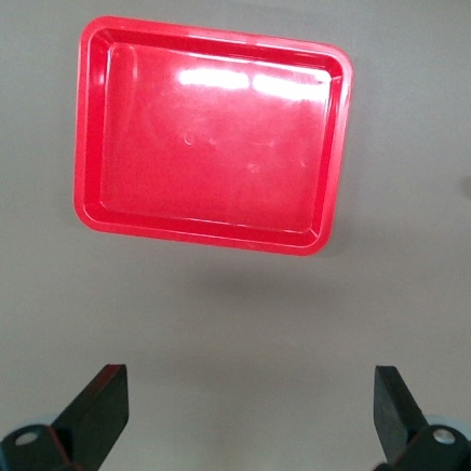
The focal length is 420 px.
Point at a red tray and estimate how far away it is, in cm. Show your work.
Pixel: (210, 131)
Endpoints: (77, 120), (343, 153)
Span in pixels = sqrt((343 - 77)^2 + (153 - 120)^2) = 268 px
Actual span ≈ 32.9 cm
Distance = focal length * actual span / span in pixels = 420 * 32.9 / 268 = 51.6 cm
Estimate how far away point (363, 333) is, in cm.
59.8
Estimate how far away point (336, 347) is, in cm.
60.1
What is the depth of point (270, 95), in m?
0.537
